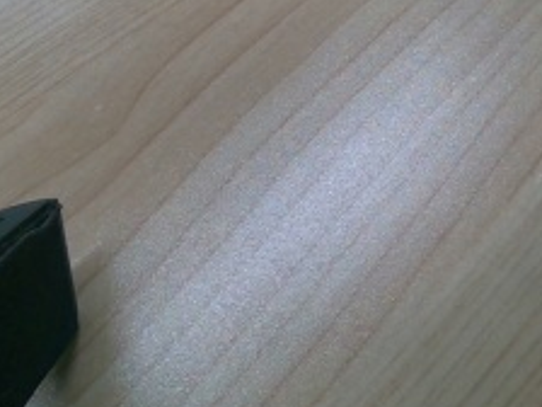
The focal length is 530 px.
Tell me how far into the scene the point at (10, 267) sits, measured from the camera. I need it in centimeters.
7.0
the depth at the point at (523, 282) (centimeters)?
9.6
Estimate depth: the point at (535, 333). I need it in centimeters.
9.2
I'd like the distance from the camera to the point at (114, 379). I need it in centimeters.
9.2
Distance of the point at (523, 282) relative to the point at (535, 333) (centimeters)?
1.0
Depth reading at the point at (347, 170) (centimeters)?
10.8
